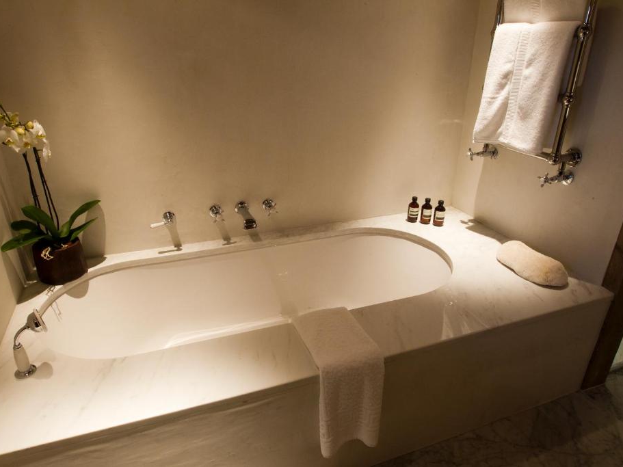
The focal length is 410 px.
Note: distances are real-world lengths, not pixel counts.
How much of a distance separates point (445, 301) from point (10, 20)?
5.78 ft

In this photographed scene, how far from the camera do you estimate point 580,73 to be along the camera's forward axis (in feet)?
4.58

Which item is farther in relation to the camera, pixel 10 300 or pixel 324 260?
pixel 324 260

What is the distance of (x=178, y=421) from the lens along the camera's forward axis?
41.0 inches

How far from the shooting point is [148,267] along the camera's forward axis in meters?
1.78

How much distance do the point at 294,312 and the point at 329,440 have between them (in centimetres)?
95

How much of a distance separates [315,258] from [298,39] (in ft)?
3.24

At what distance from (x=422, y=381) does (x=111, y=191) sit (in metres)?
1.39

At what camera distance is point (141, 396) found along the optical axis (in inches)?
41.8

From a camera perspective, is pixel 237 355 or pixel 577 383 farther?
pixel 577 383

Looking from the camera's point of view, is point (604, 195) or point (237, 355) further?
point (604, 195)

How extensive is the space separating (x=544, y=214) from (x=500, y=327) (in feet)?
2.12

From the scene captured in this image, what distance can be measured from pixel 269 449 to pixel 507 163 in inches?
60.4

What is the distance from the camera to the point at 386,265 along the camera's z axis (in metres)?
2.09

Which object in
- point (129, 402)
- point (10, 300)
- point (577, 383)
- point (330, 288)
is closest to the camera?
point (129, 402)

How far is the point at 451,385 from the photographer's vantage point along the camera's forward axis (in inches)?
53.9

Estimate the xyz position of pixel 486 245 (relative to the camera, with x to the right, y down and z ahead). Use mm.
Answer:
(792, 53, 1867)

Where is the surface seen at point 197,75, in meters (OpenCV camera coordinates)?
(-0.45, -0.62, 1.61)

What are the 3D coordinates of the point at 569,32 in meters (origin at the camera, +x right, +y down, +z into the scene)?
(0.83, -0.65, 1.33)

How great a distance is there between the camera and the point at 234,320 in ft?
6.61

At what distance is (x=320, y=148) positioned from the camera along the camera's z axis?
1903 millimetres

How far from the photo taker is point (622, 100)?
53.5 inches

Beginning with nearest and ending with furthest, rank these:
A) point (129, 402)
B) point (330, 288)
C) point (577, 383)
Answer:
point (129, 402) → point (577, 383) → point (330, 288)
